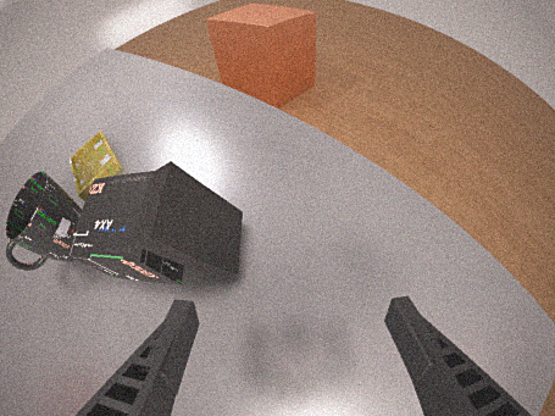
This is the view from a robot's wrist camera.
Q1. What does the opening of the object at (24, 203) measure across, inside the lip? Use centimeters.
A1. roughly 8.7 cm

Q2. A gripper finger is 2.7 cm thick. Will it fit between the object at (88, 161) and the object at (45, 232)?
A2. no

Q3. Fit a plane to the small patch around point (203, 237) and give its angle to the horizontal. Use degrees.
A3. roughly 64 degrees

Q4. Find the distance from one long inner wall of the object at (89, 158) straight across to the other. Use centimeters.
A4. roughly 6.9 cm

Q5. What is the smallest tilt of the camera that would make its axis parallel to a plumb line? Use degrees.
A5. roughly 30 degrees

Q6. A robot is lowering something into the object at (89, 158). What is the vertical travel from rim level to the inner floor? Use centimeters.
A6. roughly 1.4 cm

